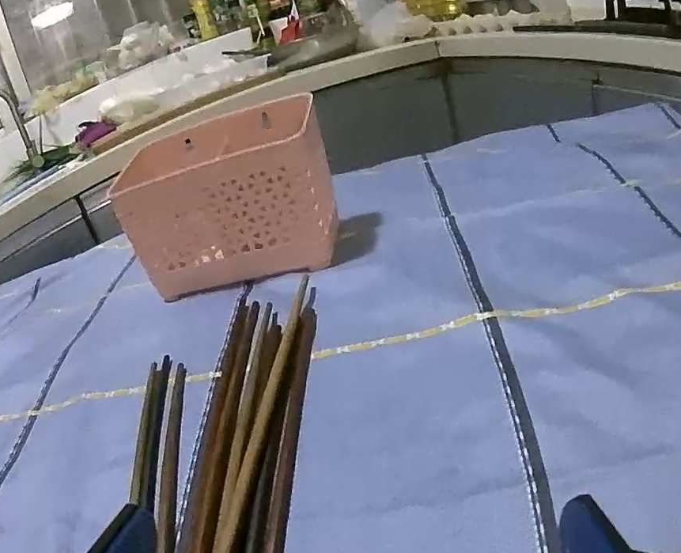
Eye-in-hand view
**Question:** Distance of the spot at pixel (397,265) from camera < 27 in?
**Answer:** Yes

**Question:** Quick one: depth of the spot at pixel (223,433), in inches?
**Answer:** 9.3 in from the camera.

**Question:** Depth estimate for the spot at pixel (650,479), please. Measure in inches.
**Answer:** I'd say 6.0 in.

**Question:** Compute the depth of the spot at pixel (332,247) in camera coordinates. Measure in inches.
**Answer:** About 14.6 in.

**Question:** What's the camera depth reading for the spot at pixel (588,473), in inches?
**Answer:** 6.6 in.

